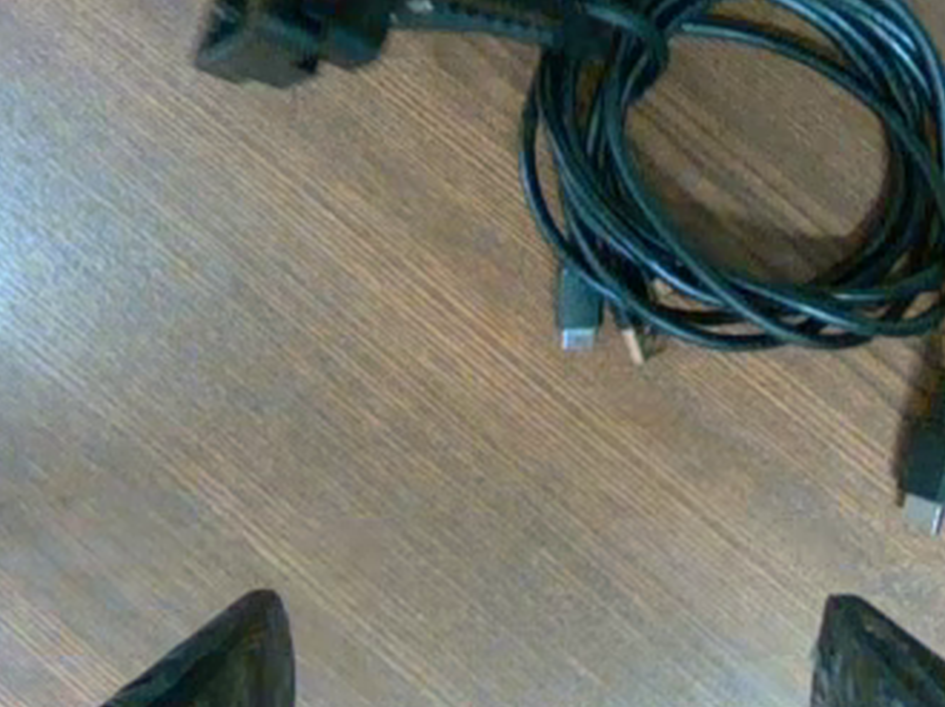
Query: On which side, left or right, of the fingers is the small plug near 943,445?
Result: right
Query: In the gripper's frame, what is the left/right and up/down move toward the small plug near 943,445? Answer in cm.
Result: right: 12cm and down: 10cm
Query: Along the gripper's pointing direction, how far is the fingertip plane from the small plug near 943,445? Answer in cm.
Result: 18cm
